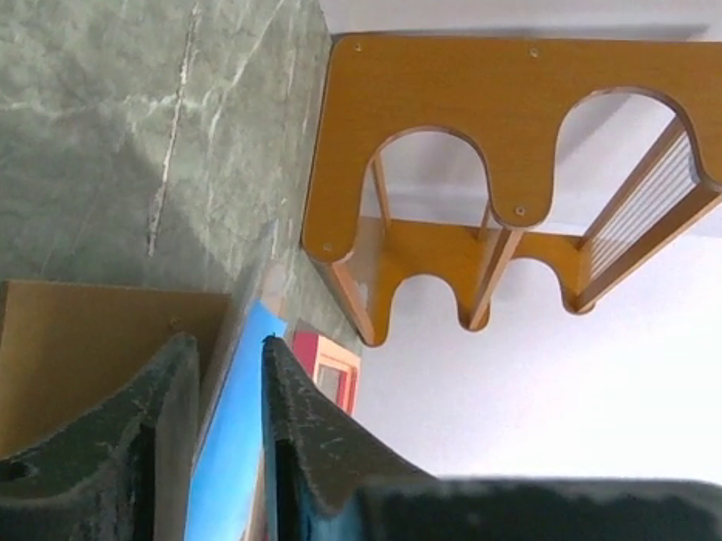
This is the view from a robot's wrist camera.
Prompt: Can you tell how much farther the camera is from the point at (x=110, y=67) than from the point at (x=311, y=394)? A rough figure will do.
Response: 96 millimetres

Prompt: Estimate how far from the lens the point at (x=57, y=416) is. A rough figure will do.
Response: 181 millimetres

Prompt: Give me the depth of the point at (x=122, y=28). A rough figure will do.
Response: 206 millimetres

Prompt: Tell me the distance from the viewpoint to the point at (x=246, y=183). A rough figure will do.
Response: 357 millimetres

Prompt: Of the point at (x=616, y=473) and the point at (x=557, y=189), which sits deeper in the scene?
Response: the point at (x=616, y=473)

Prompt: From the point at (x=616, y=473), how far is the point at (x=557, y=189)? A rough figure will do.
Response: 475 millimetres

